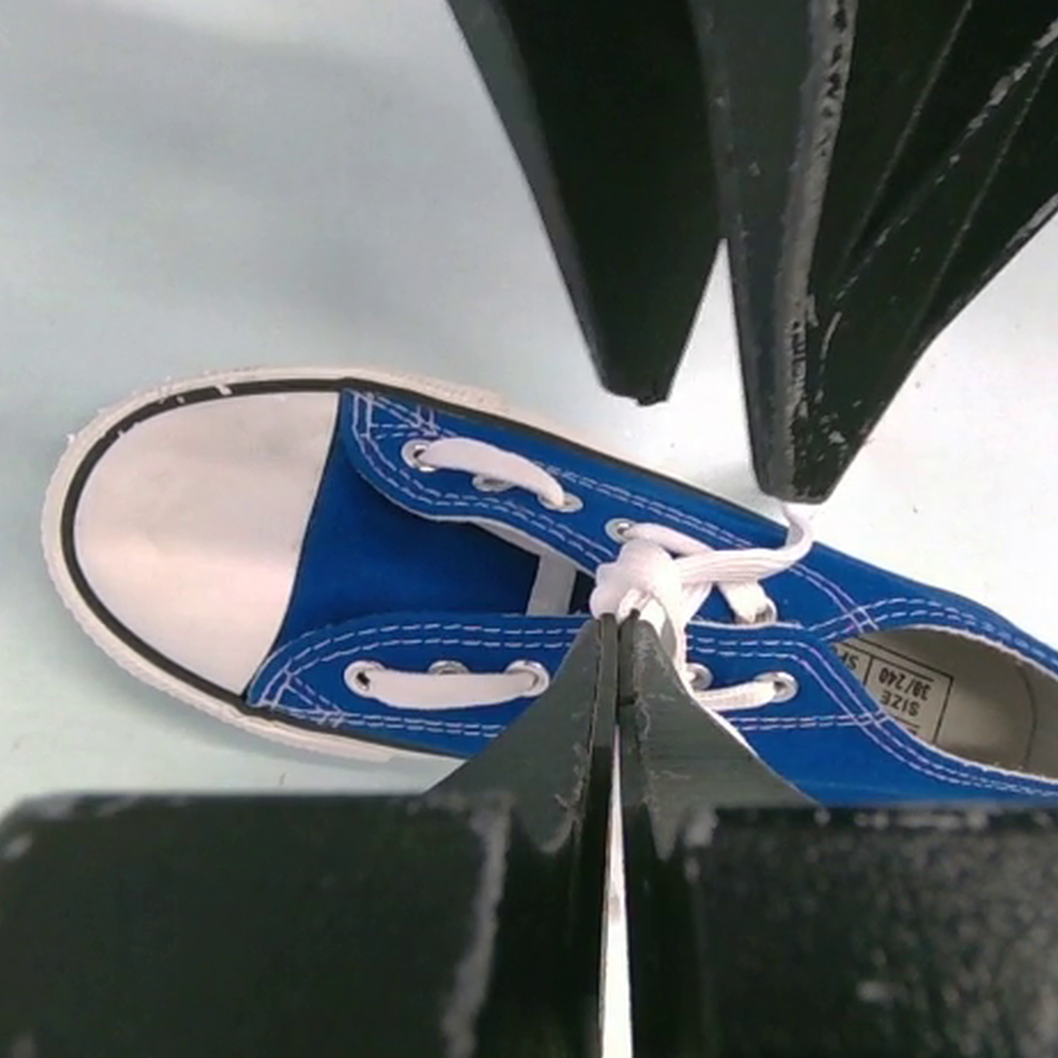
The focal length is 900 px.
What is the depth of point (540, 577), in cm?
20.0
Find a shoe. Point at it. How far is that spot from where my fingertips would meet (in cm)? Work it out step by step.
Where the fingertips would meet: pixel (616, 646), depth ≈ 14.9 cm
Shoe: pixel (347, 561), depth ≈ 18.7 cm
Forward = object depth − fingertip depth = 18.7 − 14.9 = 3.8 cm
Right of the fingertips ≈ -5.7 cm
Down from the fingertips ≈ -1.3 cm
Straight-line distance = √(forward² + right² + down²) = √(3.8² + (-5.7)² + (-1.3)²) = 7.0 cm
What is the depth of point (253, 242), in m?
0.232
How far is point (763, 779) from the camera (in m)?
0.085
